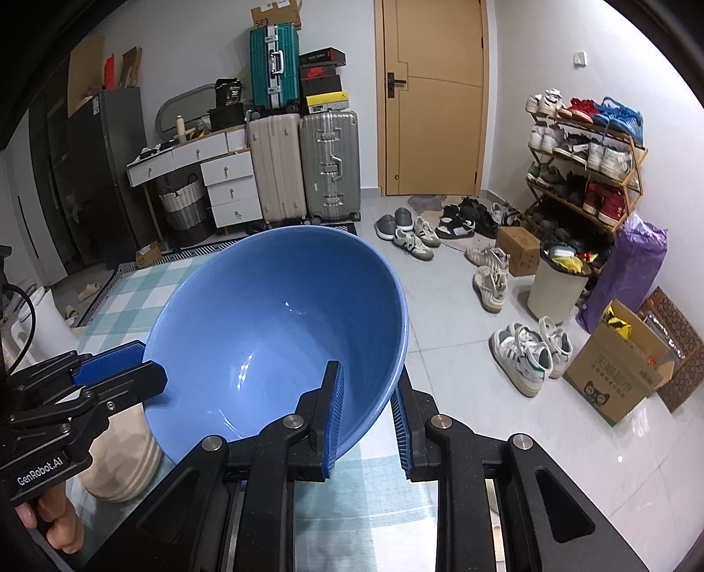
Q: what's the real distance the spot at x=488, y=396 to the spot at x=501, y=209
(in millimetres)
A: about 1590 millimetres
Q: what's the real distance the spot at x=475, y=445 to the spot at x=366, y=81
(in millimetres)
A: about 2500 millimetres
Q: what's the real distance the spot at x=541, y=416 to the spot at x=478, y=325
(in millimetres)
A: about 499 millimetres
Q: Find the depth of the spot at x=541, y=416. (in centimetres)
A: about 70.1 centimetres
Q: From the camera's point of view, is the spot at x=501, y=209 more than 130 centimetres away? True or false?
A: true
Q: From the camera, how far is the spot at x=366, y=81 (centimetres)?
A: about 180.3 centimetres
